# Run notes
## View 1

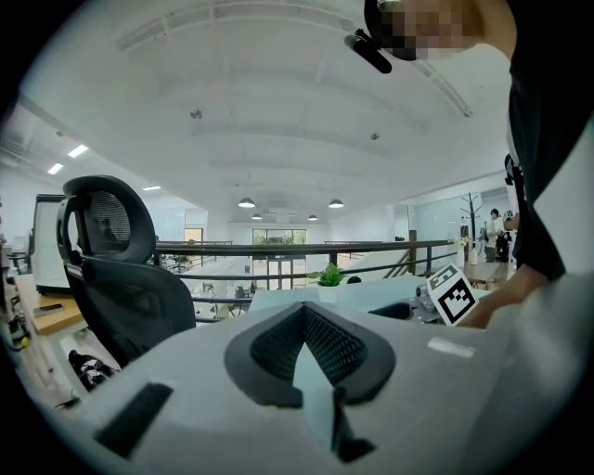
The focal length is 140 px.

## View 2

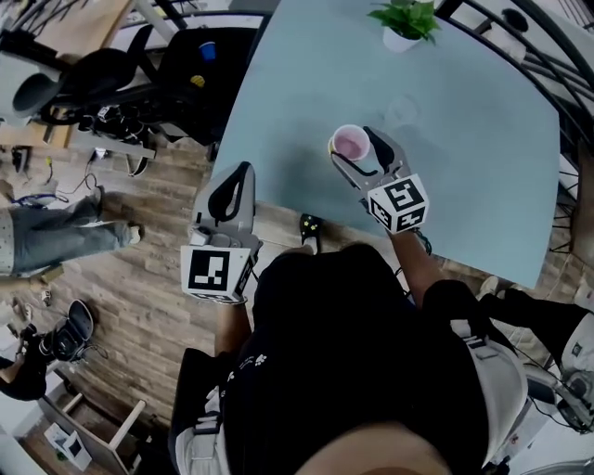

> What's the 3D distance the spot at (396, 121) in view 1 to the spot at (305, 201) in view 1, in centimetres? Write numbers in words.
Four hundred sixty-five centimetres
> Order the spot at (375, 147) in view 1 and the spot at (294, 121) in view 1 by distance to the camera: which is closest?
The spot at (294, 121) in view 1
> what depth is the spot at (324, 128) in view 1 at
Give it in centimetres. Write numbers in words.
Two hundred ninety centimetres
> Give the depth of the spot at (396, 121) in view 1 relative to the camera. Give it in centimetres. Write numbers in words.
Two hundred twenty-nine centimetres
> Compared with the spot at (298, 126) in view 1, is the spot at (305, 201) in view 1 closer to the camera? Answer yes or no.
No
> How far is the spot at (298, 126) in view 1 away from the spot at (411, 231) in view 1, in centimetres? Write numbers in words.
Three hundred ninety-five centimetres
